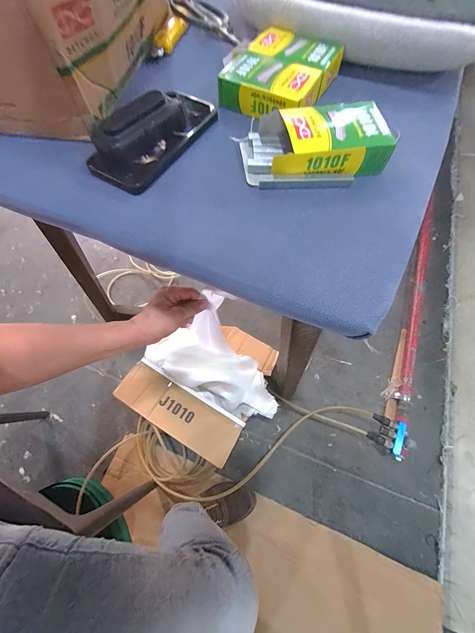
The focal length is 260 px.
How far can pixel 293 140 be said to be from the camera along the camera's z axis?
267mm

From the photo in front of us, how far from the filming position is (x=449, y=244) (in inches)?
43.94

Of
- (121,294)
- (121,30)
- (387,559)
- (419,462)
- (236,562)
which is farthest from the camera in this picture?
(121,294)

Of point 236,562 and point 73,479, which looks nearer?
point 236,562

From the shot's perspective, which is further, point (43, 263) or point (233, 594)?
point (43, 263)

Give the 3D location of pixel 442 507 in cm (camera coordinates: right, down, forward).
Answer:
(60.3, 56.3, 75.7)

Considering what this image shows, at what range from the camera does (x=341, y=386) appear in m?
0.919

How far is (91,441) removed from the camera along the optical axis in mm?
869

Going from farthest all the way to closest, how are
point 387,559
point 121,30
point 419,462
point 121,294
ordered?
point 121,294
point 419,462
point 387,559
point 121,30

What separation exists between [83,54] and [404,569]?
1229 mm

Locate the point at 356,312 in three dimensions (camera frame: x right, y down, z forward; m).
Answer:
(0.109, -0.003, 0.235)

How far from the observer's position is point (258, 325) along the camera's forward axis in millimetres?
1006

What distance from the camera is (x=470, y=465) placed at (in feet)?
2.615

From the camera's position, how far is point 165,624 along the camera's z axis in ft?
0.986

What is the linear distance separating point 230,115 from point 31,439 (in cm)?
111.7

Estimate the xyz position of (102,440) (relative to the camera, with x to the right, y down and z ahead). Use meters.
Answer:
(-0.457, 0.421, 0.871)

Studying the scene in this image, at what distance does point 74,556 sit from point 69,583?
2.8 cm

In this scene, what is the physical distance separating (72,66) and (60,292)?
3.414 feet

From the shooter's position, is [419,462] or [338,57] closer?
[338,57]

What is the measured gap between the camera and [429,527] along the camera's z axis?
0.738 meters

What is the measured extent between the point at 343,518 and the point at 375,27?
1.048 m

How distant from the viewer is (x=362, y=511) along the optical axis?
2.467 feet

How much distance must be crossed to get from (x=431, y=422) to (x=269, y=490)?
1.883 ft
